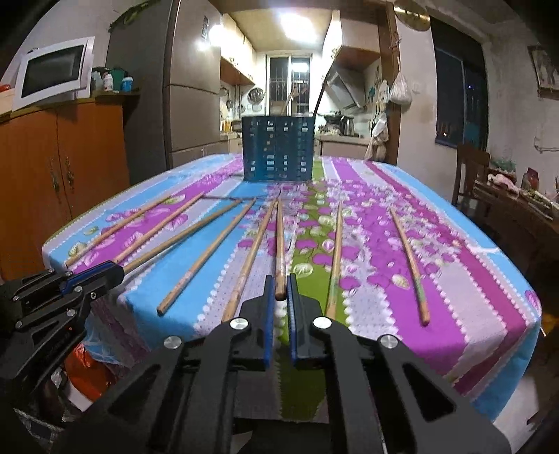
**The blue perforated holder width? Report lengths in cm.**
14.5

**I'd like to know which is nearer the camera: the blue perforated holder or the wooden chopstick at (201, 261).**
wooden chopstick

